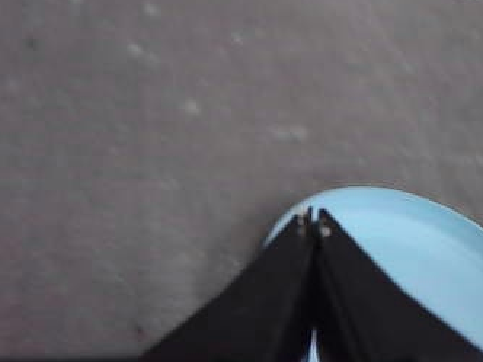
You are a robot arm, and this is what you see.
forward distance from fingertips along the gripper's axis to the plate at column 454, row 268 = 25.8 centimeters
required lateral move for the plate = right
vertical fingertip jog to the plate in wrist frame = 18.8 centimeters down
